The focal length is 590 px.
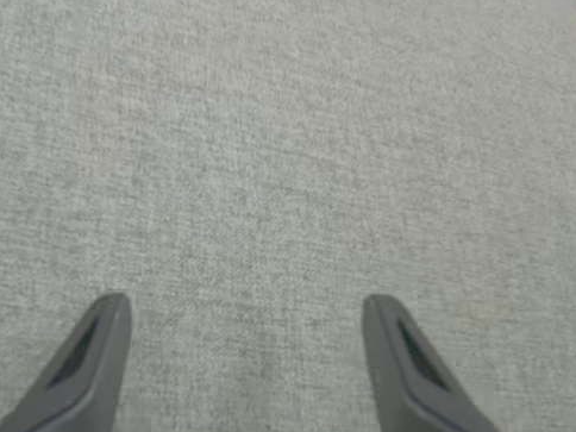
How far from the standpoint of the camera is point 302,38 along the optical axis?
190mm

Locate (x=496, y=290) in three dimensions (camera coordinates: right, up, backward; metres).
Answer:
(0.059, -0.022, -0.170)

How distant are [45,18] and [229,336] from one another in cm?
9.3

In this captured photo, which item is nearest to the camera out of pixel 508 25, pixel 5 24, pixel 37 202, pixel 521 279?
pixel 37 202

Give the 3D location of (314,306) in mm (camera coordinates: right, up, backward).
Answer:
(6, -22, -139)

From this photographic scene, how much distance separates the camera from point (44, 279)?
113mm

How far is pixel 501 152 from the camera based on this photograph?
0.673 feet

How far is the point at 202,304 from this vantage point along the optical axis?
126 mm

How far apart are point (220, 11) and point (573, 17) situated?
0.657 feet

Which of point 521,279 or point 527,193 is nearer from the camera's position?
point 521,279

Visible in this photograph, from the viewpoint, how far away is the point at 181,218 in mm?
134

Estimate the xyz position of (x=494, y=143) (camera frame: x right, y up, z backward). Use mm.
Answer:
(68, 24, -206)

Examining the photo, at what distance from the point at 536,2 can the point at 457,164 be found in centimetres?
14.1

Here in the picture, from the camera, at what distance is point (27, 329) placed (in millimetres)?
107

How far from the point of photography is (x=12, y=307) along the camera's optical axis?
107 mm

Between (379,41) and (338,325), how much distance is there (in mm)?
111

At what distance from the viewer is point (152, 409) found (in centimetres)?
11.1

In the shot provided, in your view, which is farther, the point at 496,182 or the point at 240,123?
the point at 496,182

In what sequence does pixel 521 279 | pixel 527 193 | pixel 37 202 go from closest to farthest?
1. pixel 37 202
2. pixel 521 279
3. pixel 527 193

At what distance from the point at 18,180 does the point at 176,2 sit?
79mm

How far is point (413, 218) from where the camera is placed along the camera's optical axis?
0.555 feet

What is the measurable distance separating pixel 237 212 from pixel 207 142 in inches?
0.82
